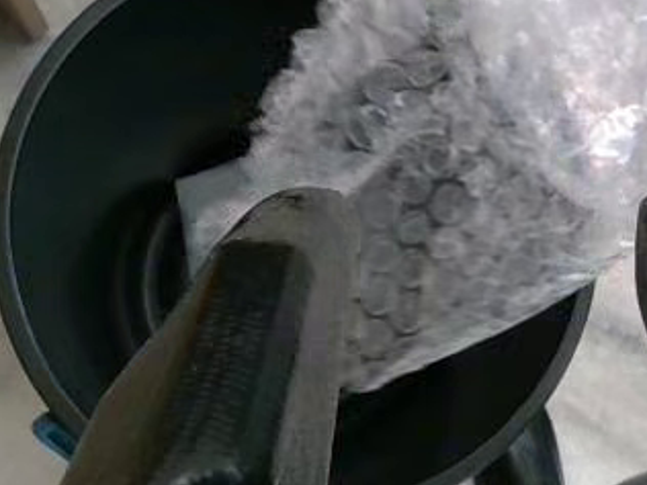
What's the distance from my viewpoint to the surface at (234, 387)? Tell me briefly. Somewhere near 62 millimeters.
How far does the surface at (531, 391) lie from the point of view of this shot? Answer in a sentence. Its depth is about 402 millimeters.
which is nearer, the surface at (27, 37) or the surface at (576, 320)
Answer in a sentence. That's the surface at (576, 320).
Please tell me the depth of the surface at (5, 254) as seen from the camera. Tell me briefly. Estimated at 363 millimeters.
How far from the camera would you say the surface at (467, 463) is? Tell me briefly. About 391 millimeters.
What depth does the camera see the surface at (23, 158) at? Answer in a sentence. It's roughly 377 millimeters from the lens.
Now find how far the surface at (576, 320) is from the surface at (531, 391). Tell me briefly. 42 millimeters
